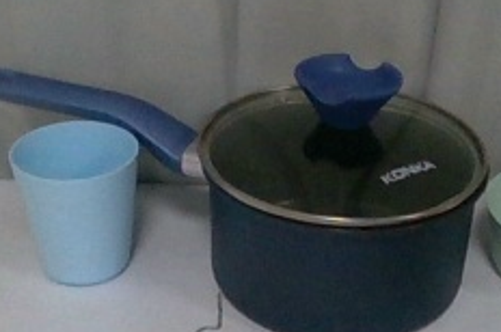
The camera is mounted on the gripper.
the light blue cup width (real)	6.2 cm
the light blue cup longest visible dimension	10.3 cm
